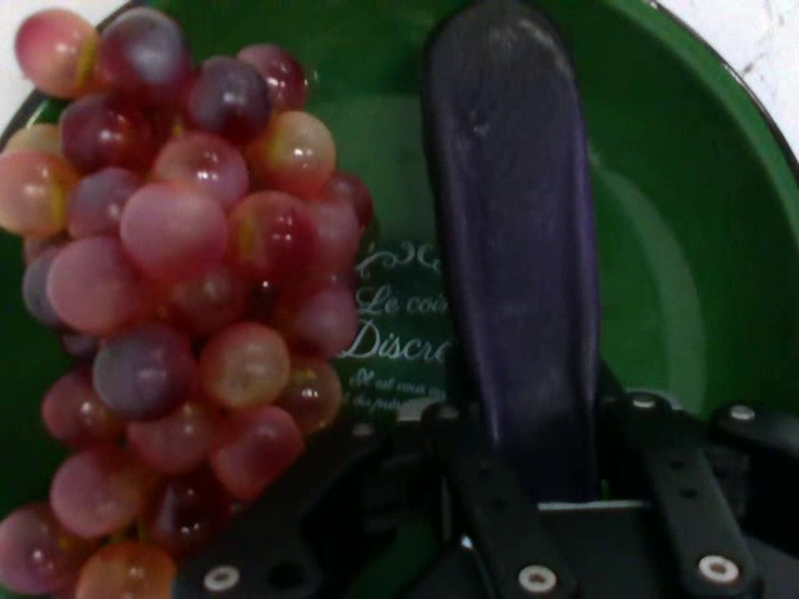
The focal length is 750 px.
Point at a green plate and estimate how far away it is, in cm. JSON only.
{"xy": [698, 250], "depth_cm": 20.1}
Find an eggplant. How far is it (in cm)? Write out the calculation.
Location: (518, 226)
Edges: (442, 258), (594, 244)
Size in the image = sqrt((594 - 442)^2 + (258 - 244)^2) = 153 px
True size ≈ 3.4 cm
Depth = focal length * true size / size in the image = 750 * 3.4 / 153 = 16.7 cm
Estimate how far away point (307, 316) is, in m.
0.176
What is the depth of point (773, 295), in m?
0.186
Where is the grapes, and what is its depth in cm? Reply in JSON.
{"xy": [187, 311], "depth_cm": 16.0}
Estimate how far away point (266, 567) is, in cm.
10.4
